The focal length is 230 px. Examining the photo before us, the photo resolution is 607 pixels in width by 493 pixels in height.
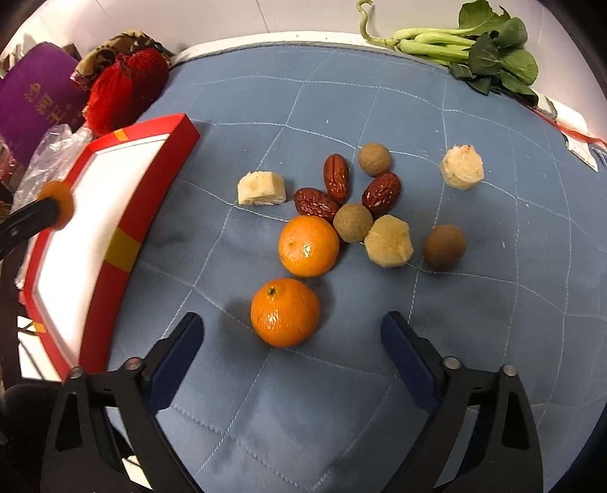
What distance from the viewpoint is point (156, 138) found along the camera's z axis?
0.673 feet

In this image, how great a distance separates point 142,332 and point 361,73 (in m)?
0.289

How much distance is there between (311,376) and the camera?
107mm

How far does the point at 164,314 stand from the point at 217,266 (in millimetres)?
51

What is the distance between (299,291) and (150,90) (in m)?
0.366

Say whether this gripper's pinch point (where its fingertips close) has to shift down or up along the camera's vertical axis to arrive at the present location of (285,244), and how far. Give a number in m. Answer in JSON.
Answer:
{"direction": "up", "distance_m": 0.038}

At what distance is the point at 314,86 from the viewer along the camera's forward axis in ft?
0.584

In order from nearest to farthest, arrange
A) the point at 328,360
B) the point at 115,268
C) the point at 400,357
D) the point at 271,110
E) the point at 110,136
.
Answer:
the point at 400,357
the point at 328,360
the point at 115,268
the point at 271,110
the point at 110,136

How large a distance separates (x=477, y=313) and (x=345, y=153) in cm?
13.2

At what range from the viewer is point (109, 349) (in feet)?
0.429

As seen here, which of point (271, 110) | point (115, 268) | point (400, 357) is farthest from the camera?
point (271, 110)

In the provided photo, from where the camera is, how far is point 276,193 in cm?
13.6

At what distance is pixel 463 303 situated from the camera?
0.100 m

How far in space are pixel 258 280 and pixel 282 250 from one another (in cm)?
2.4

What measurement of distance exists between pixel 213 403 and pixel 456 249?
15.7cm

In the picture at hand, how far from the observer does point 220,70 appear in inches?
9.05

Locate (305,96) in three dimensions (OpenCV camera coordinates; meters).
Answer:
(0.013, -0.134, 0.175)

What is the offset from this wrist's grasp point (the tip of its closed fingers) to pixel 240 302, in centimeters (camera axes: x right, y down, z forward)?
(-3.1, -0.5, 0.2)

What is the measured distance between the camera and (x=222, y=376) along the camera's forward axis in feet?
0.372

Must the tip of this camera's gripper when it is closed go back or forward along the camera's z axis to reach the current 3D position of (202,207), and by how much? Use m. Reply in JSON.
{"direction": "forward", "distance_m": 0.032}

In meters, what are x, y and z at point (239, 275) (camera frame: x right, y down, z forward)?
(-0.031, 0.016, 0.137)

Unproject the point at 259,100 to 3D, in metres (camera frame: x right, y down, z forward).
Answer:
(-0.030, -0.139, 0.187)

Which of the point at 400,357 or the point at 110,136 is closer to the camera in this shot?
the point at 400,357

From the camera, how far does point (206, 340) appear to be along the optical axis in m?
0.123

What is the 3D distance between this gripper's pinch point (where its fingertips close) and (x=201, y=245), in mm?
75

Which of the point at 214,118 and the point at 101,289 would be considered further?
the point at 214,118
